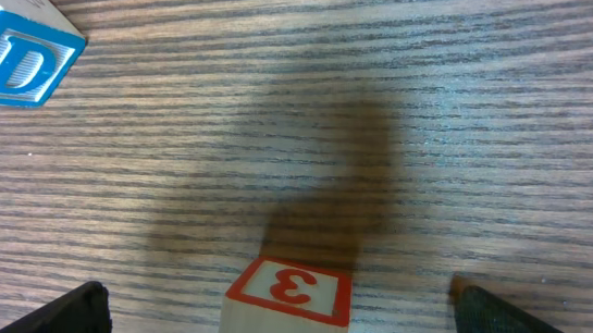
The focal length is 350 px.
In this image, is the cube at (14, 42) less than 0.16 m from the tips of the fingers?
Yes
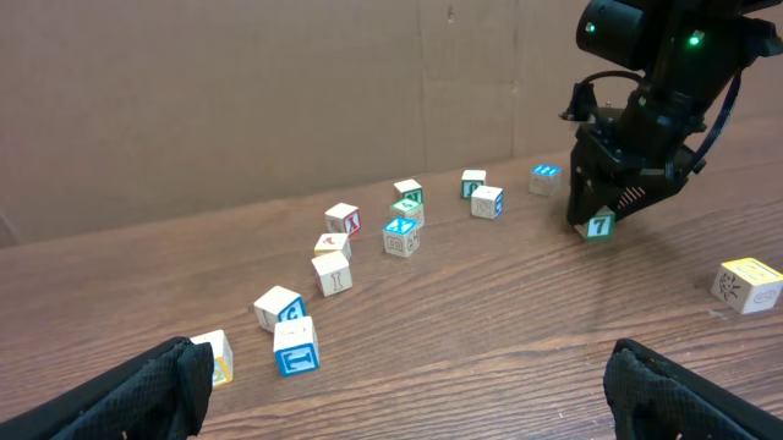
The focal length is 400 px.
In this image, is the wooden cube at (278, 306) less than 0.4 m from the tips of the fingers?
Yes
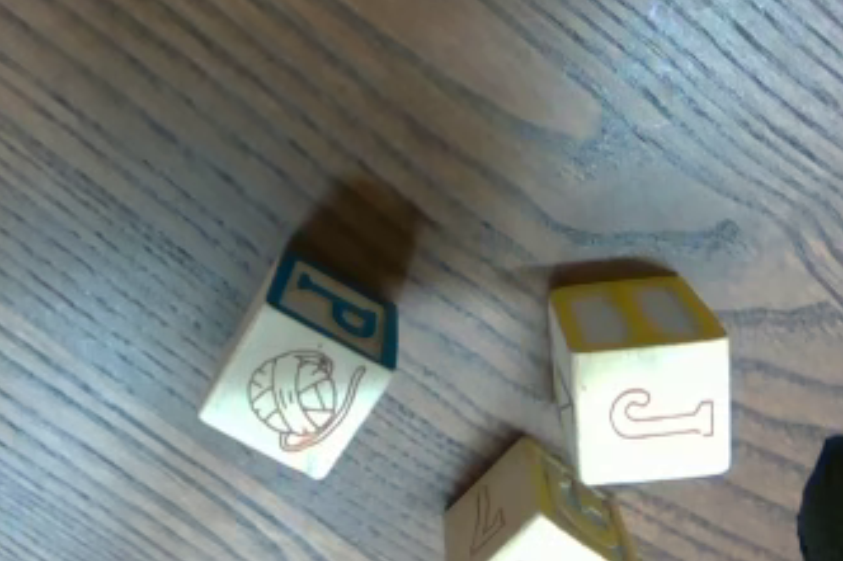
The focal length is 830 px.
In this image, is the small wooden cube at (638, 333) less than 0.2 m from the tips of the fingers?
Yes
